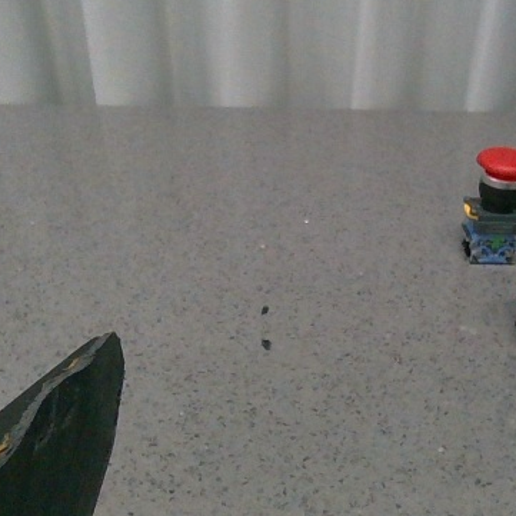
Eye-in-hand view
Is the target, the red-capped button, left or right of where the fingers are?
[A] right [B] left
[A]
